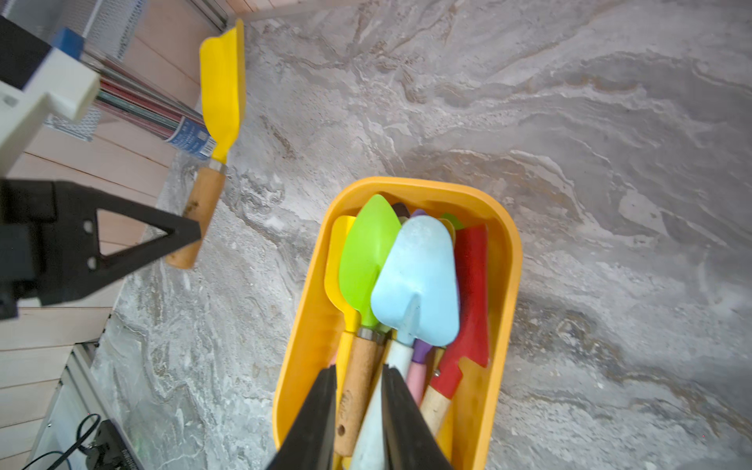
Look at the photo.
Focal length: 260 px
What horizontal direction, left or right, takes the yellow shovel at pixel column 223, row 51 to the light blue shovel at pixel column 413, row 296 in this picture?
Answer:
Right
If the yellow shovel at pixel column 223, row 51 were picked up and set down at the red shovel at pixel column 468, row 346, which way would it have moved across the image: left or right?
Answer:
Right
Does the red shovel at pixel column 468, row 346 need to move down or up in the image so that it reaches the yellow shovel at pixel column 223, row 51?
Answer:
Up
Relative to the photo, should the yellow shovel at pixel column 223, row 51 be pushed down or up so it arrives at the light blue shovel at pixel column 413, row 296?
Answer:
Down
